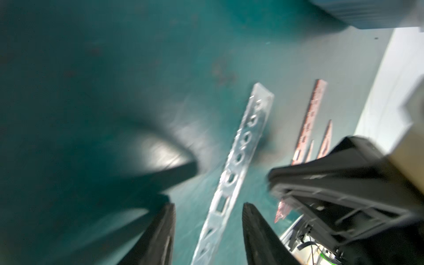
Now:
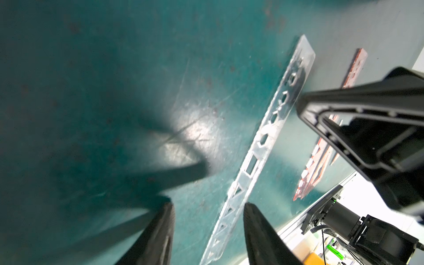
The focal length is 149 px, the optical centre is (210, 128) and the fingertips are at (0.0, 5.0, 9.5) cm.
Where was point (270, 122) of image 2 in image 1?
[236, 161]
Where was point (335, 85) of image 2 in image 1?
[299, 113]
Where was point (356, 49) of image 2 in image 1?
[315, 80]
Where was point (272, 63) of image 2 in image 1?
[228, 112]
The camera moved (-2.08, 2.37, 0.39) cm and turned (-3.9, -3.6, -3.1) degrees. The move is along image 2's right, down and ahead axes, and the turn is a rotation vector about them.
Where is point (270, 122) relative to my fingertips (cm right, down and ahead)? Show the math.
Same point in image 1: (236, 161)
Lens distortion: small
Without the rotation = (236, 161) rotated by (3.9, 3.6, 3.1) degrees = (244, 152)
Parallax in y = 152 − 122 = 30 px
Pixels from centre = 152 − 128 = 24 px
Depth = (focal length × move down − pixels from centre × move ahead) / parallax = (149 × 2.37 − 24 × 0.39) / 30 = (353.13 − 9.36) / 30 = 343.77 / 30 = 11.5 cm
Right of the camera = (x − centre x) × depth / focal length = (270 − 210) × 11.5 / 149 = 4.6 cm
Down from the camera = (y − centre y) × depth / focal length = (122 − 128) × 11.5 / 149 = -0.5 cm
Offset = (right, down, depth) − fingertips = (4.6, -0.5, 11.5) − (0.0, 5.0, 9.5) = (4.6, -5.5, 2.0) cm
Between the fingers? no
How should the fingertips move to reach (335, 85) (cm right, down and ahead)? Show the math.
Same point in image 1: (299, 113)
Lens distortion: small
Without the rotation = (299, 113) rotated by (3.9, 3.6, 3.1) degrees = (314, 107)
Parallax in y = 107 − 85 = 22 px
Pixels from centre = 107 − 128 = -21 px
Depth = (focal length × move down − pixels from centre × move ahead) / parallax = (149 × 2.37 − (-21) × 0.39) / 22 = (353.13 − (-8.19)) / 22 = 361.32 / 22 = 16.4 cm
Right of the camera ≈ 13.9 cm
Down from the camera ≈ -4.5 cm
Offset = (right, down, depth) − fingertips = (13.9, -4.5, 16.4) − (0.0, 5.0, 9.5) = (13.9, -9.5, 6.9) cm
Between the fingers? no
